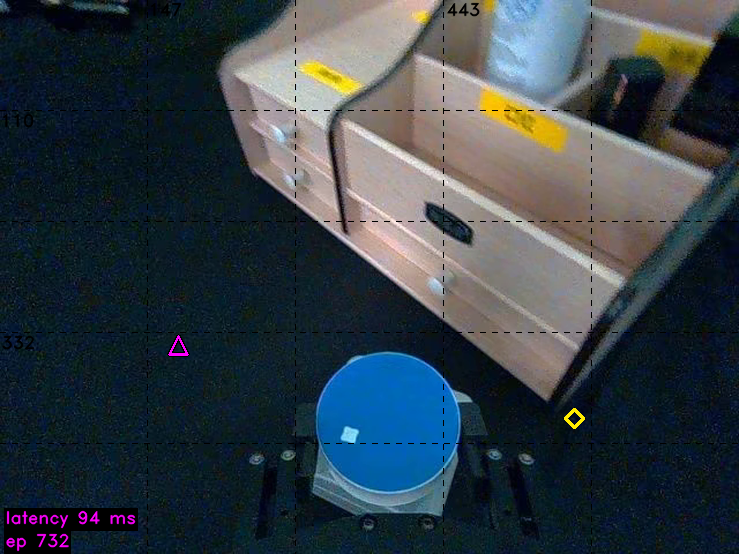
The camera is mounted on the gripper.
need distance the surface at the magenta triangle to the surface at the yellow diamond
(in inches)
8.7

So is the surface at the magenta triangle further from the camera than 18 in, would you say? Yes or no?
no

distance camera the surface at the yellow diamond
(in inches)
8.8

